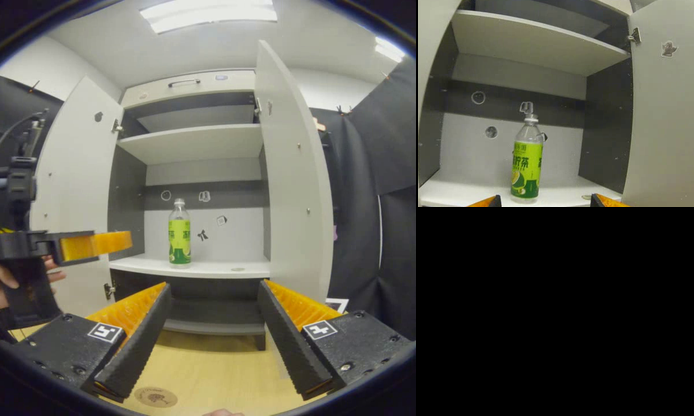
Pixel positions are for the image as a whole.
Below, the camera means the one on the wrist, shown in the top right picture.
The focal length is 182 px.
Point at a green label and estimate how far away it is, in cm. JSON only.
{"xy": [527, 169], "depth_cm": 34.2}
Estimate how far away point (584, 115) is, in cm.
65.2
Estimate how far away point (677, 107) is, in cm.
28.4
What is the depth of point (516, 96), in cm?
57.0
